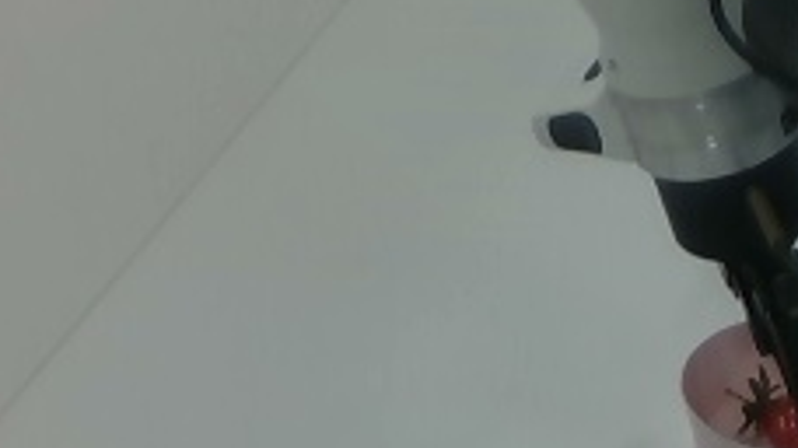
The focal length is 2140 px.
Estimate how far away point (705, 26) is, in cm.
91.6
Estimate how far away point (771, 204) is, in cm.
98.1
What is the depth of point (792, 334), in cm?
98.4
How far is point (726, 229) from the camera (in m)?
0.99
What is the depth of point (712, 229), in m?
0.99
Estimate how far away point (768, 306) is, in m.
1.01
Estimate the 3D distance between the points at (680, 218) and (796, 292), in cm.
6.4
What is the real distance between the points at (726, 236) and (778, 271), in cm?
3.3
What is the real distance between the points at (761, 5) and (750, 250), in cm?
18.5
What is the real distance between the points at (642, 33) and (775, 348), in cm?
18.8
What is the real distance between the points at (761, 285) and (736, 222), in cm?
3.9
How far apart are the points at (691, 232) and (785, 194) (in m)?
0.05
